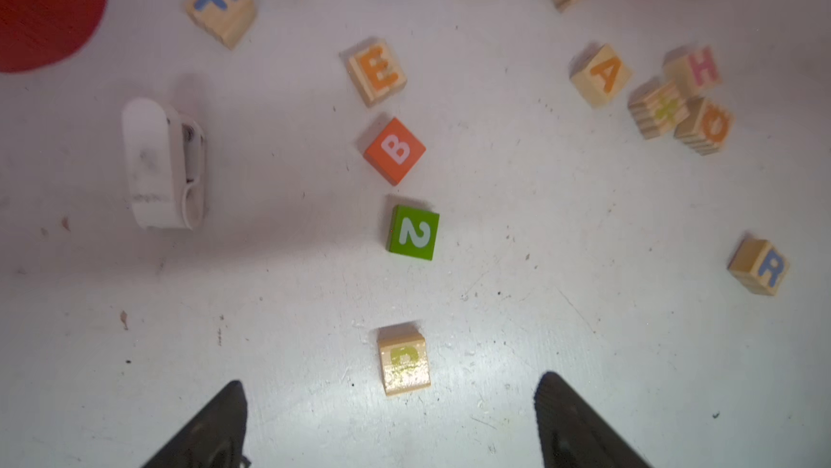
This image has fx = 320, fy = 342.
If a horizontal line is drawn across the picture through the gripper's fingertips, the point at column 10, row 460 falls below it.
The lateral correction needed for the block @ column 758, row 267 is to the right.
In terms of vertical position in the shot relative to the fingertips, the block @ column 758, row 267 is further up.
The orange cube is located 5.8 inches from the end effector's fingertips.
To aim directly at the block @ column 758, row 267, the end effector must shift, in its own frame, down.
